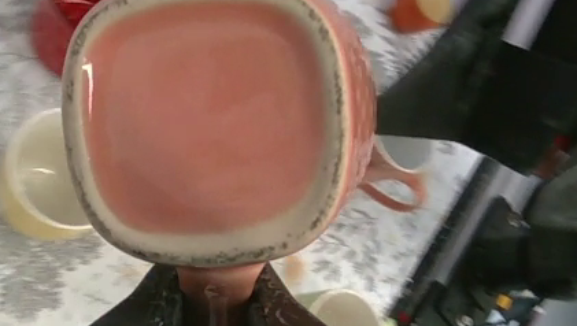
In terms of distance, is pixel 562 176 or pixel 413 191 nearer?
pixel 562 176

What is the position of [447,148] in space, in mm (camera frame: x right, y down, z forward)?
(194, -17, 757)

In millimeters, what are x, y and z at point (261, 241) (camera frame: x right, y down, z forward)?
(-4, 12, 91)

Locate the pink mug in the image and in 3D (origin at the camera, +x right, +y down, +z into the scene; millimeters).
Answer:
(213, 113), at (-11, -7, 88)

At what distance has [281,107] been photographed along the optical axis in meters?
0.087

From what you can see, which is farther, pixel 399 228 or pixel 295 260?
pixel 399 228

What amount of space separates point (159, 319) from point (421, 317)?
594 millimetres

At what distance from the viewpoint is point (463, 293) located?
69.4 cm

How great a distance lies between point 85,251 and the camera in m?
0.454

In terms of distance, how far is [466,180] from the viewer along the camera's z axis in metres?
0.765

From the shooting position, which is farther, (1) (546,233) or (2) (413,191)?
(2) (413,191)

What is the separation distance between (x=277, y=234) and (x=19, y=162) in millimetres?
313

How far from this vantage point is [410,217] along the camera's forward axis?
686 mm

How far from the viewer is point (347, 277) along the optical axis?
608 mm

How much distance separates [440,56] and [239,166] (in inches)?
7.08

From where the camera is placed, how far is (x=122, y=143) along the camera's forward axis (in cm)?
8.8

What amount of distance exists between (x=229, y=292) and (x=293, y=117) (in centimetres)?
4.0

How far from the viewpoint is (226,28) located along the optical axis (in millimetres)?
86
